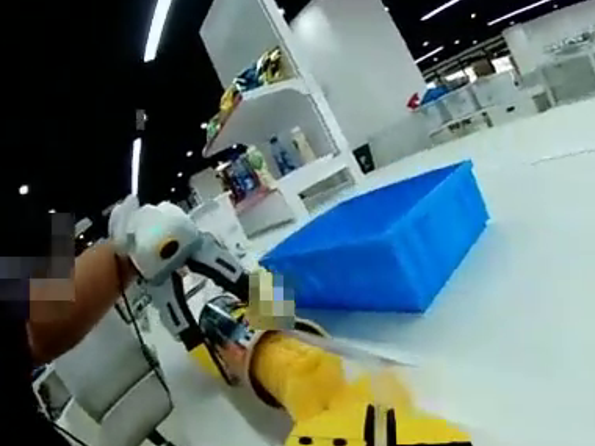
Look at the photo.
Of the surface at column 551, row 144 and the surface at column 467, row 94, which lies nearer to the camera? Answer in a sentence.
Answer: Comparing the surface at column 551, row 144 and the surface at column 467, row 94, the smaller distance from the camera belongs to the surface at column 551, row 144.
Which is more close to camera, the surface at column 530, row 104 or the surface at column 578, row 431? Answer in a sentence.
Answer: Weighing the surface at column 530, row 104 against the surface at column 578, row 431 for camera distance, the nearer is the surface at column 578, row 431.
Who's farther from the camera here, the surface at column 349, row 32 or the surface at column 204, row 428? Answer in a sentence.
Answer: Comparing the surface at column 204, row 428 and the surface at column 349, row 32, the more distant object is the surface at column 349, row 32.
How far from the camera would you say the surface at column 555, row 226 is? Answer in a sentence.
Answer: Judging by eye, the surface at column 555, row 226 is 23.0 cm from the camera.
